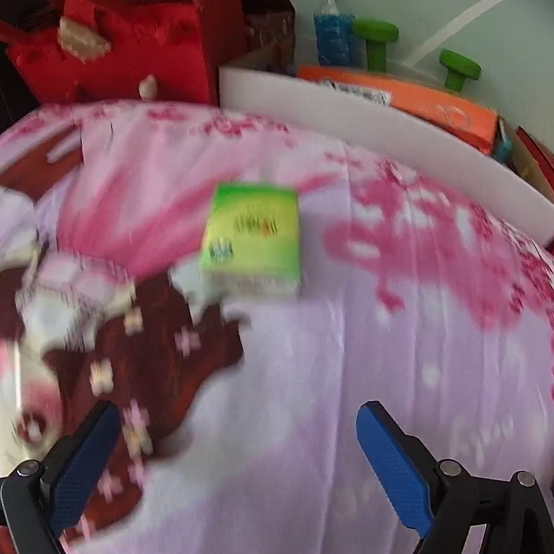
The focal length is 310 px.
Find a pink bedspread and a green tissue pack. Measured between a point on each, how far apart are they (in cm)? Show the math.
Pink bedspread: at (55, 294), depth ≈ 14.9 cm
Green tissue pack: at (250, 244), depth ≈ 14.3 cm
Offset across the image ≈ 10.9 cm
Depth offset = 14.9 - 14.3 = 0.6 cm
Straight-line distance = √(offset across the image² + depth offset²) = √(10.9² + 0.6²) = 10.9 cm
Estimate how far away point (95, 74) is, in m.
0.253
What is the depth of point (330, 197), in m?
0.189
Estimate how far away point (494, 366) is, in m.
0.138
